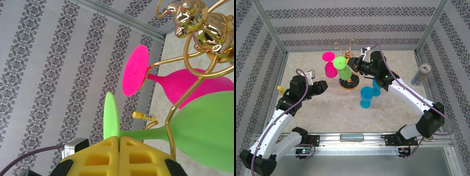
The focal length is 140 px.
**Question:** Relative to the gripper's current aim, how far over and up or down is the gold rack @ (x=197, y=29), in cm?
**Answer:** 5.6 cm right / 6.7 cm up

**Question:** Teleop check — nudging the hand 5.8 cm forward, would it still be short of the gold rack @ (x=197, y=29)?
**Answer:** no

